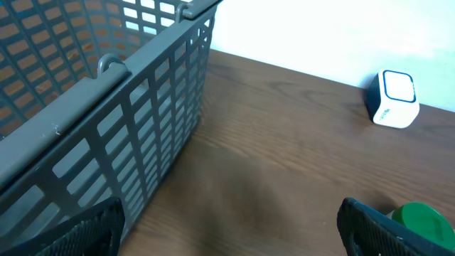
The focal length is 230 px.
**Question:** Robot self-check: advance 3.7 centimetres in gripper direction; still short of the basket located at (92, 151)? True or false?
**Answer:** True.

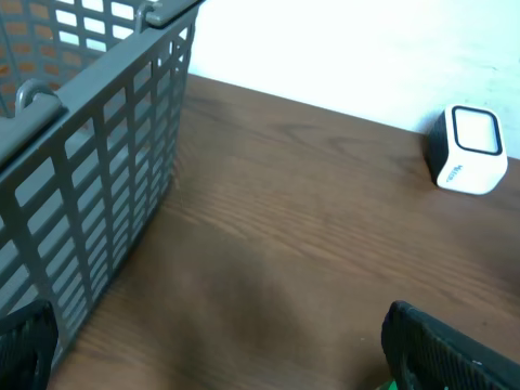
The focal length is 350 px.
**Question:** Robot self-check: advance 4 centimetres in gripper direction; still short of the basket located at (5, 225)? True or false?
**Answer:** True.

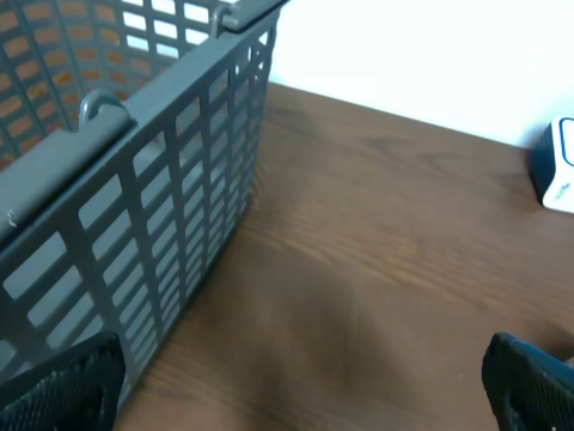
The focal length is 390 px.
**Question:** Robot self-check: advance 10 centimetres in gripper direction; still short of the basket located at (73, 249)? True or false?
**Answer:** False.

